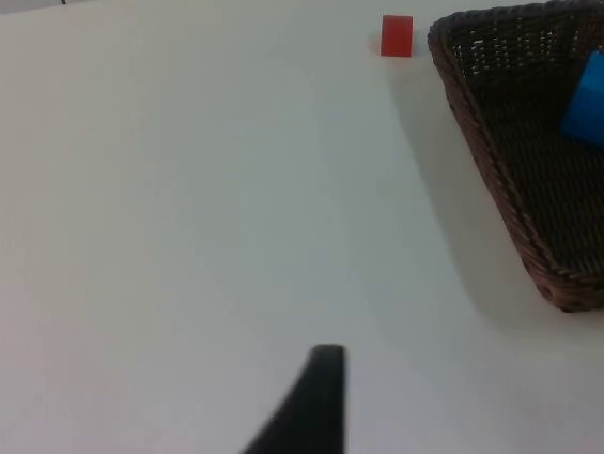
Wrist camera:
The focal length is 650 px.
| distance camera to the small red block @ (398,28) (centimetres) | 62.7 |
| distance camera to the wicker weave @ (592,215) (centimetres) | 49.7 |
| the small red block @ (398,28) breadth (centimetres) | 2.9 |
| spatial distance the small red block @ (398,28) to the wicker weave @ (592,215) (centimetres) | 25.9 |
